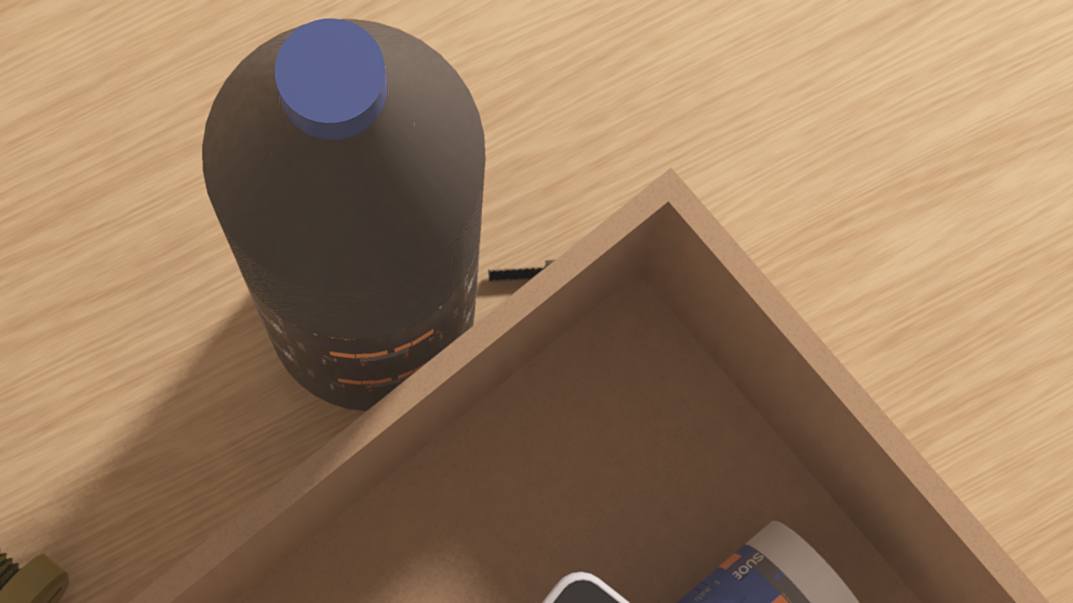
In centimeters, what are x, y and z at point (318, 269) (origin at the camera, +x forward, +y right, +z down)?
(60.6, -6.6, -1.0)

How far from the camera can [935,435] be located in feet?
2.785

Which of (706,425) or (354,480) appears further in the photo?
(706,425)

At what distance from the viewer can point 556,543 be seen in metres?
0.829

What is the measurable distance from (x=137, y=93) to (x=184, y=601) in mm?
248

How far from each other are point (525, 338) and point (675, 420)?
0.097m

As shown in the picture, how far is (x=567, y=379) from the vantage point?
84.4cm

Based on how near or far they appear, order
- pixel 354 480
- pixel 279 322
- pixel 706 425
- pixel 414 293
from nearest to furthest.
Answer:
pixel 414 293
pixel 279 322
pixel 354 480
pixel 706 425

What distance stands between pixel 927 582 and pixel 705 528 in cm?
9.4

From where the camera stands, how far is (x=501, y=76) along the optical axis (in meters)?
0.874

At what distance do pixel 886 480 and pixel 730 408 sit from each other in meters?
0.109

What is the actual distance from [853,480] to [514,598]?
0.148 meters

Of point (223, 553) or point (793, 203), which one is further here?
point (793, 203)

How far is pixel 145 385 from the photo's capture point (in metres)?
0.838

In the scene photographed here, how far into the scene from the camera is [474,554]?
827mm

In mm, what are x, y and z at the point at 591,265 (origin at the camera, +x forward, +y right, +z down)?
(740, 20, -13)

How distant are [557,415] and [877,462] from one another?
0.501ft

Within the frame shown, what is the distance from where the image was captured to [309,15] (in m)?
0.876

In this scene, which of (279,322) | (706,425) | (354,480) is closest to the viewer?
(279,322)

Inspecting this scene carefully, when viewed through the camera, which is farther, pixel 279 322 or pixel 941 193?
pixel 941 193

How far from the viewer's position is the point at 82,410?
83.5 cm

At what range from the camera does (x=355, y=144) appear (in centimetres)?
56.5

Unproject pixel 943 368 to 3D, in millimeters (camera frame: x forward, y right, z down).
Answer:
(855, 174, 28)
